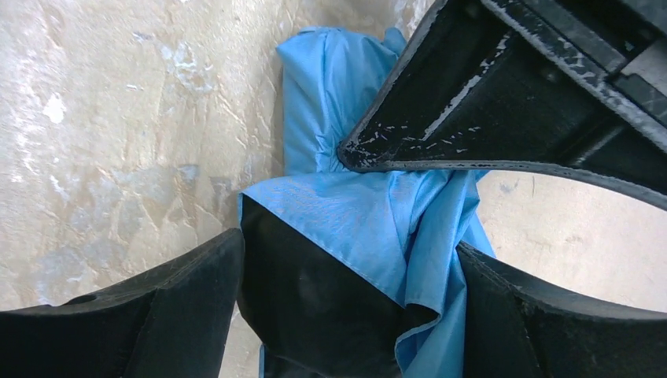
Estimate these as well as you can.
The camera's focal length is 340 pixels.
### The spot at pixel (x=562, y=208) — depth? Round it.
The camera sees the spot at pixel (x=562, y=208) at a depth of 11 inches.

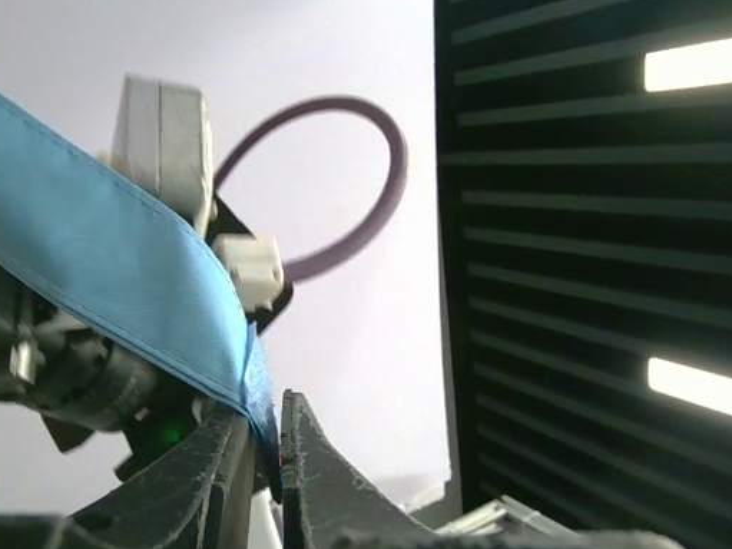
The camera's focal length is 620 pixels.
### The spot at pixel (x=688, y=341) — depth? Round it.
The camera sees the spot at pixel (x=688, y=341) at a depth of 85 inches.

